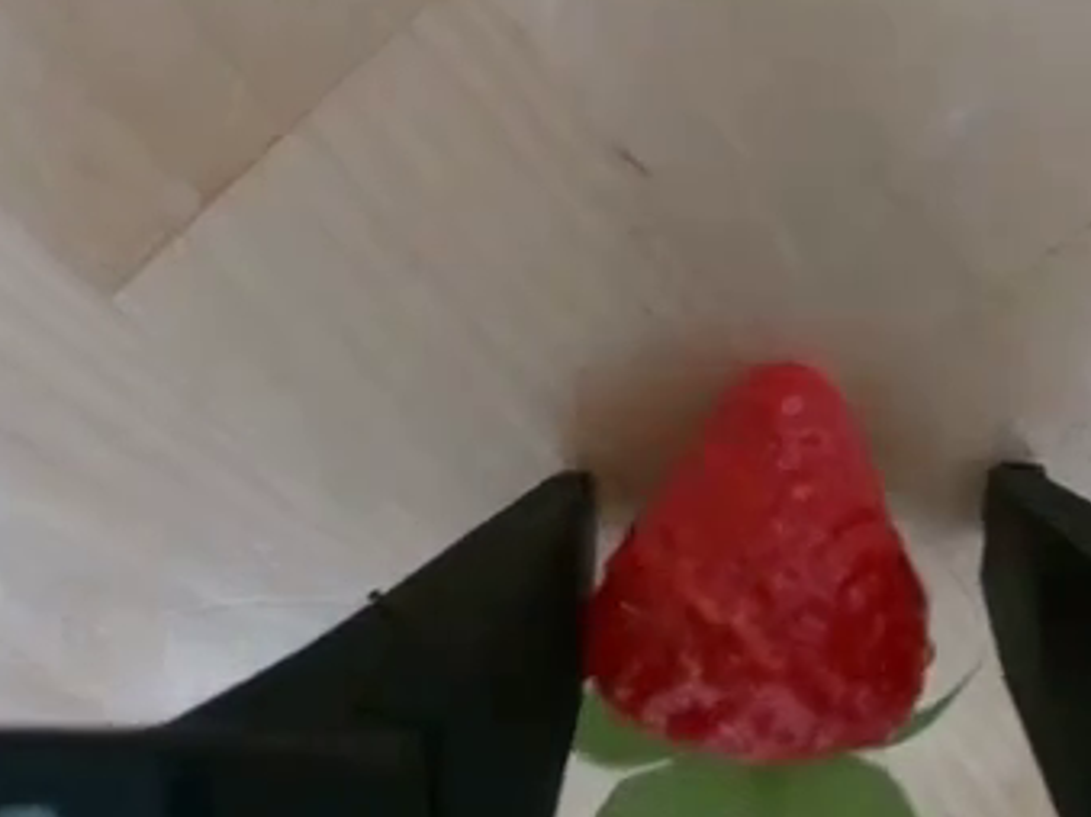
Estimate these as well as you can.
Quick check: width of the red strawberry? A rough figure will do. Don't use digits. Three centimetres
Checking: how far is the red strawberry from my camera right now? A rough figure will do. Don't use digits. Nine centimetres
